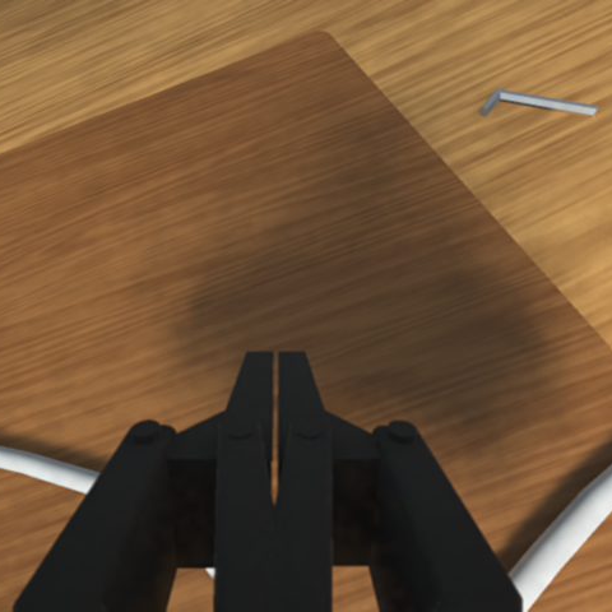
Operator: What lateral and vertical jog brings the TCP onto the line toward the hex key? Report lengths in centimeters.
Robot: 12.4cm to the right, 8.8cm up.
Operator: Q: in the gripper frame, how should the end effector translate to align with the point at 112,72? Report lengths in centimeters.
Robot: 13.0cm to the left, 13.7cm up.
Operator: What distance along the pointing axis separates the jaws from the point at 112,72? Report lengths in centimeters.
Robot: 26.6cm.
Operator: How far does the arm still need to advance before the fingertips are even with the hex key? Report lengths in centimeters.
Robot: 10.9cm.
